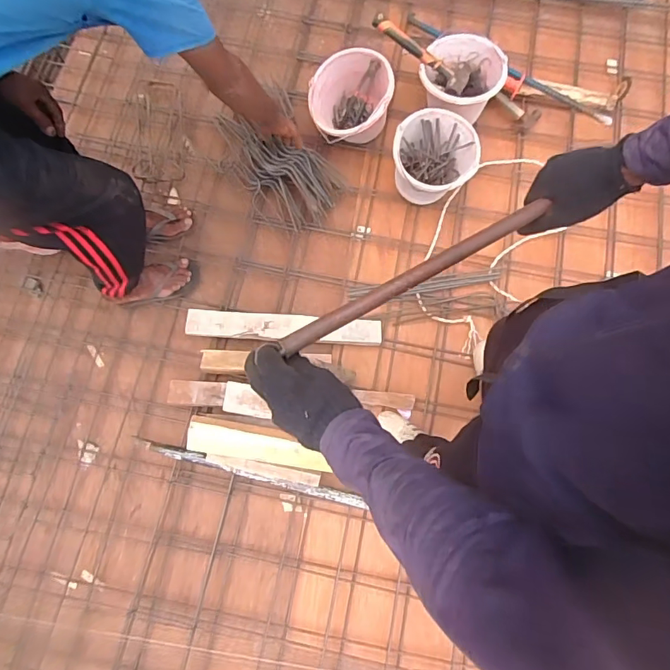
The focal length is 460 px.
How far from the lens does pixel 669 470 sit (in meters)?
0.23

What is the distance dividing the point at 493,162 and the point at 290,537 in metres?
1.25

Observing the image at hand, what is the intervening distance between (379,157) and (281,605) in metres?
1.33

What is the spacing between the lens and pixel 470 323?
131.2 cm

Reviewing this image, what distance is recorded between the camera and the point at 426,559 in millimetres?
339

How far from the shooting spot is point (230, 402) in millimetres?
1161

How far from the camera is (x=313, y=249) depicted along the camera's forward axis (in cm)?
138.5

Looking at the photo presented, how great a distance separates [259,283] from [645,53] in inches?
61.62

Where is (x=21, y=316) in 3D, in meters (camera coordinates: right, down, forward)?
(-0.935, -0.057, 1.381)

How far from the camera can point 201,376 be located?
1292 mm

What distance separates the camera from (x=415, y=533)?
35.8 cm

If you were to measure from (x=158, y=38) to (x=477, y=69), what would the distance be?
1.02 meters

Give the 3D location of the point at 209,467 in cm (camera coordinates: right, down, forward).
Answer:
(-32.9, 34.9, 121.3)

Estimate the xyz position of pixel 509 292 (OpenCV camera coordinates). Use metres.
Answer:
(0.507, -0.125, 1.336)

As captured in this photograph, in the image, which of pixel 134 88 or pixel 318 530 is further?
pixel 134 88

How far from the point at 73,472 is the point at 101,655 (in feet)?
1.52

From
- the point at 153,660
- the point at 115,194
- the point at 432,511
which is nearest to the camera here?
the point at 432,511

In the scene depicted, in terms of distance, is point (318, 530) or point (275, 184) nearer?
point (318, 530)

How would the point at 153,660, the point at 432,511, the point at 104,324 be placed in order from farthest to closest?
1. the point at 104,324
2. the point at 153,660
3. the point at 432,511

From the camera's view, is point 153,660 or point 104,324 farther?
point 104,324

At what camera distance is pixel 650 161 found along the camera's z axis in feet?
1.57

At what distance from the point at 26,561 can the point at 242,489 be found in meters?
0.61

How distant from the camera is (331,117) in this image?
4.855 feet
